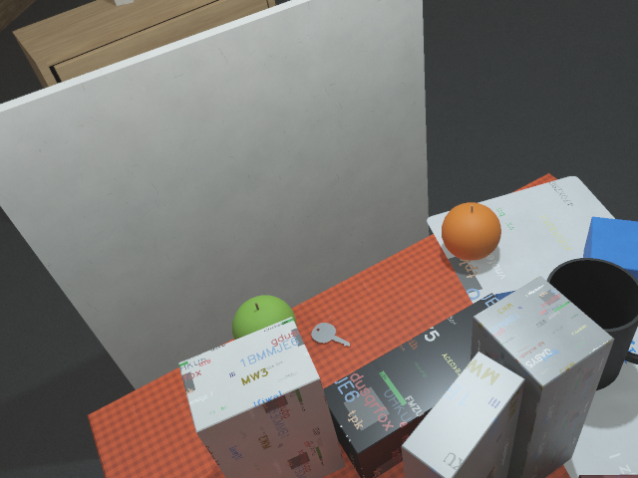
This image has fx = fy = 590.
**Question:** Tell me how far it is between the key @ 327,335 and the spot at 489,416. Use a full sentence.
**Answer:** As the crow flies, the key @ 327,335 to the spot at 489,416 is 31.6 cm.

**Question:** Do you think the box @ 262,406 or the key @ 327,335 is closer to the camera? Use a full sentence.
**Answer:** In the comparison between the box @ 262,406 and the key @ 327,335, the closer to the camera is the box.

**Question:** At what distance from the camera does the spot at 237,263 appear? Use a full sentence.
**Answer:** The camera sees the spot at 237,263 at a depth of 108.9 cm.

**Question:** How far are the box @ 262,406 and the spot at 635,288 from each other? Use a full sentence.
**Answer:** The real-world distance between the box @ 262,406 and the spot at 635,288 is approximately 36.5 cm.

